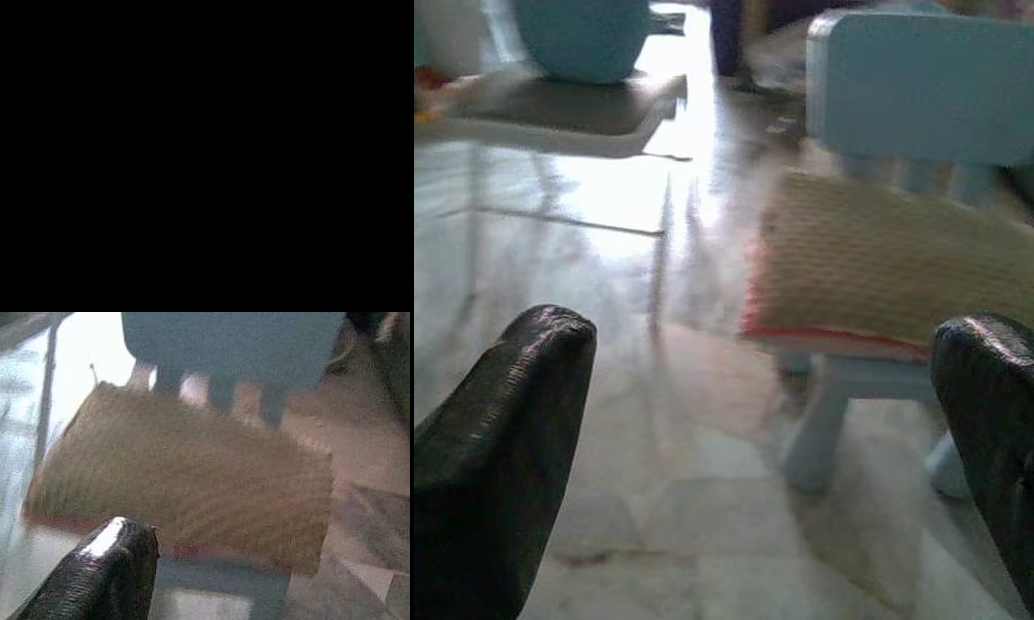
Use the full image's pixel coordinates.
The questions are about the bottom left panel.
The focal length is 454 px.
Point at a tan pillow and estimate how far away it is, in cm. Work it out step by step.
Pixel: (184, 480)
Endpoints: (51, 447), (328, 513)
Apparent span = √((328 - 51)² + (513 - 447)²) = 285 px
Real span ≈ 41.2 cm
Distance = focal length × real span / apparent span = 454 × 41.2 / 285 = 65.6 cm
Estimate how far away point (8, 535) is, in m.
1.013
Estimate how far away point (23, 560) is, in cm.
97.2
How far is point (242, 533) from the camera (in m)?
0.602
